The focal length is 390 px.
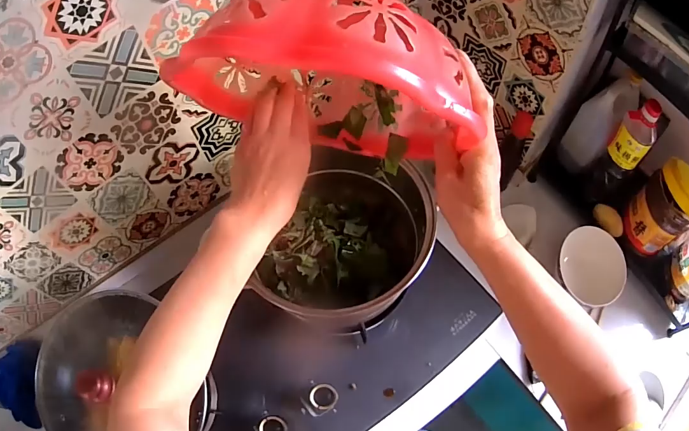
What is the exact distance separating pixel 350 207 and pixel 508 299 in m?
0.311

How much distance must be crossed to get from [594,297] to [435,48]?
57.8 cm

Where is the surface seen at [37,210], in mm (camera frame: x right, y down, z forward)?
(-450, 5, 452)

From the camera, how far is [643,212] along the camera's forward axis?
0.572m

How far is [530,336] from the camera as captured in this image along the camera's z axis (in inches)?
11.66

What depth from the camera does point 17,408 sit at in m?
0.513

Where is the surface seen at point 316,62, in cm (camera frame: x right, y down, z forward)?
(-1.3, -7.8, 18.9)

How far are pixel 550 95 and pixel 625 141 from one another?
6.24 inches

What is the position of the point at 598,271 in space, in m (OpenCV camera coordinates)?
(0.444, 0.108, 0.573)

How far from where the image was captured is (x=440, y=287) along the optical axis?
2.106 feet

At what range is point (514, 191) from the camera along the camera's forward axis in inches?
28.86

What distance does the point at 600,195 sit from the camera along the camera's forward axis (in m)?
0.653

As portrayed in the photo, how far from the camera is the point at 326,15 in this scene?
0.650 ft

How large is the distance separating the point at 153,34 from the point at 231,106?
0.173m

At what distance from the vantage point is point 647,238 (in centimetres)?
57.3

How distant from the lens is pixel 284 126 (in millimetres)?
348
